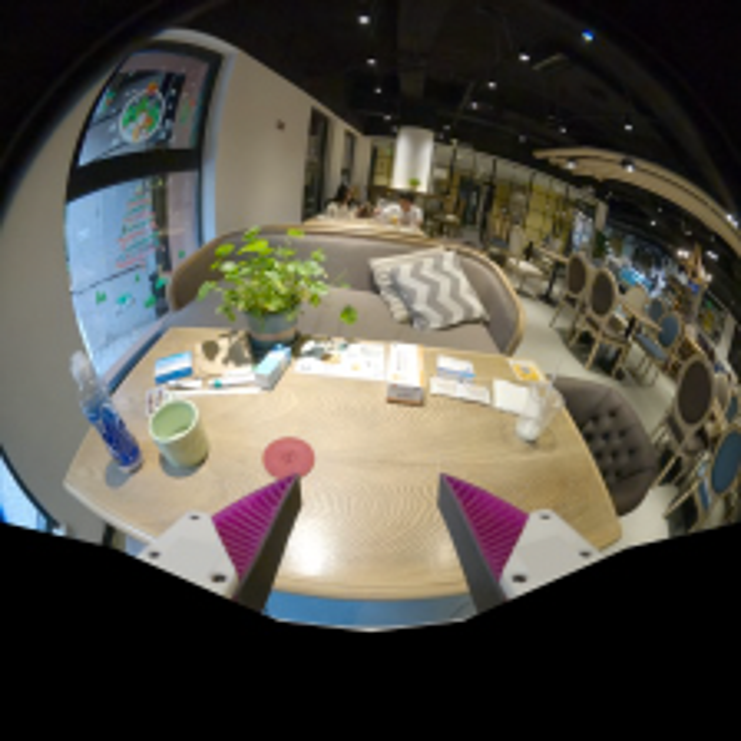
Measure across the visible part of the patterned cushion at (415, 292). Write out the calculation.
Actual size ≈ 43.1 cm
Edges: (385, 298), (467, 284)
Apparent size = √((467 - 385)² + (298 - 284)²) = 83 px
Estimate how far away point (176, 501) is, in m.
0.350
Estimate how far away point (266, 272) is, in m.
0.584
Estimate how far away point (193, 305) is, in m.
1.254
